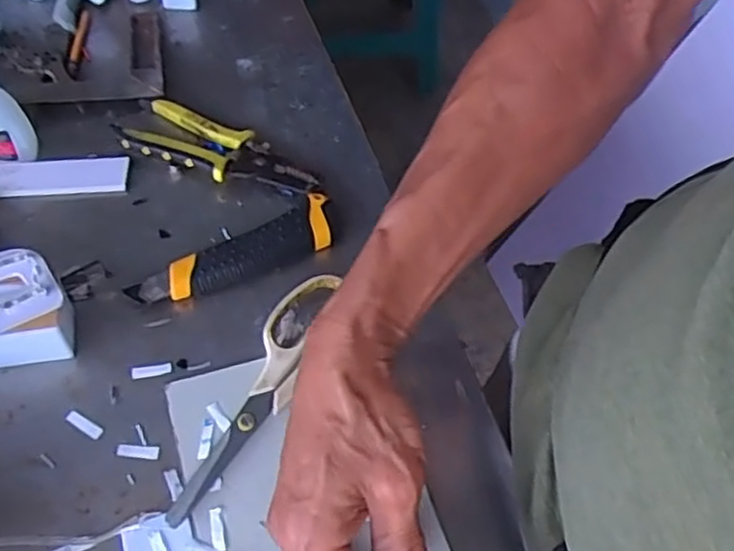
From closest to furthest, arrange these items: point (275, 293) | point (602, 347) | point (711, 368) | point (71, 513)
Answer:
point (711, 368) → point (602, 347) → point (71, 513) → point (275, 293)

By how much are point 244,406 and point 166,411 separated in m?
0.051

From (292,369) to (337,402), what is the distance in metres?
0.172

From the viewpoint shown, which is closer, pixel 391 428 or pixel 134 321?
pixel 391 428

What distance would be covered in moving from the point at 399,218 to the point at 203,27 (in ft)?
1.412

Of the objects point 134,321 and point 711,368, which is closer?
point 711,368

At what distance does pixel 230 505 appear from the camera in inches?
16.91

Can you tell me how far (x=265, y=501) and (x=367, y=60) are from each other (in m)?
1.302

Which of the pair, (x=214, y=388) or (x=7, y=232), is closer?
(x=214, y=388)

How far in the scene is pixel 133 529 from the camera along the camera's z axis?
0.418 m

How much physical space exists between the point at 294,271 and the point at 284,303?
4.5 centimetres

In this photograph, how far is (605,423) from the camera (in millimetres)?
280

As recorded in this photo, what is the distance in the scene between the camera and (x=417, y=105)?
1716 mm

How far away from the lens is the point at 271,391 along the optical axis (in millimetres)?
462

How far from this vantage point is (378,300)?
31.9 centimetres

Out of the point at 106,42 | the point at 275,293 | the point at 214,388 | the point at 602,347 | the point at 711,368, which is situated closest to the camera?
the point at 711,368

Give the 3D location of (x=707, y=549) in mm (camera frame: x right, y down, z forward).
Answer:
(114, 92, 242)

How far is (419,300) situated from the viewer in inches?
13.14

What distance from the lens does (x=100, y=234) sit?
52.6cm

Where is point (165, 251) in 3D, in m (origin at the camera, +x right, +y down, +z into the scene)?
(-0.149, -0.017, 0.527)

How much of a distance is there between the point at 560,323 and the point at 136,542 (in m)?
0.273

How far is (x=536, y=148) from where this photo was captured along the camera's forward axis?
1.140 feet

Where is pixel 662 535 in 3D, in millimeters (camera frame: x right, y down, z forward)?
(103, 90, 251)
